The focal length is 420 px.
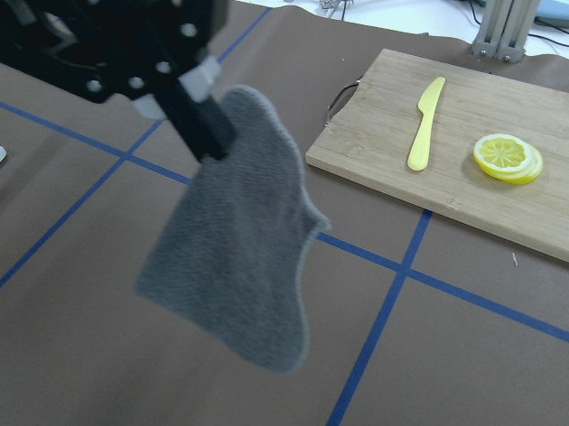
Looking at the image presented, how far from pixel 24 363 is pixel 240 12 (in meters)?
0.647

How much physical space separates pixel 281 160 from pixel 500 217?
300 millimetres

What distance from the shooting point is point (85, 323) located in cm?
44.0

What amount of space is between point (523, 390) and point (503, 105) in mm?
344

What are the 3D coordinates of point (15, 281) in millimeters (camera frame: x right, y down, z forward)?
(-310, 79, 482)

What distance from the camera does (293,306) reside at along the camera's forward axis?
0.729 feet

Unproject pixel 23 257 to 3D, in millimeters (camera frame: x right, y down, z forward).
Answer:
(-313, 54, 501)

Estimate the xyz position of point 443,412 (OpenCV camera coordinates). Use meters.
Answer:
(0.133, 0.168, 0.349)

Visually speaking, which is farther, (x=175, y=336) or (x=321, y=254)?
(x=321, y=254)

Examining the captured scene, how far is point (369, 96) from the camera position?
0.566 m

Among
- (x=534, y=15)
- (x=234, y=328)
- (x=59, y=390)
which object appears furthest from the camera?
(x=534, y=15)

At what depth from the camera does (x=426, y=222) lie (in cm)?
45.7

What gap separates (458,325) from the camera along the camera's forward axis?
1.276 feet

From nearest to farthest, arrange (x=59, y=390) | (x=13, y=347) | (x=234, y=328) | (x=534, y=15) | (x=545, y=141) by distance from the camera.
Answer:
(x=234, y=328)
(x=59, y=390)
(x=13, y=347)
(x=545, y=141)
(x=534, y=15)

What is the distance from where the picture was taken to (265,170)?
0.236 m

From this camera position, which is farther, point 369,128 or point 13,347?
point 369,128

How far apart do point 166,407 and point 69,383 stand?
0.106 meters

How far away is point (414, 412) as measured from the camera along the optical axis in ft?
1.154

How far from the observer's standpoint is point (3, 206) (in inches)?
21.85

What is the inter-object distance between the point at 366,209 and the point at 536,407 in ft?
0.793

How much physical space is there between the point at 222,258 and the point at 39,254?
1.260ft

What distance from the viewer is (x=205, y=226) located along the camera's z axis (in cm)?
22.1

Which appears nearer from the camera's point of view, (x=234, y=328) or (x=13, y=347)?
(x=234, y=328)
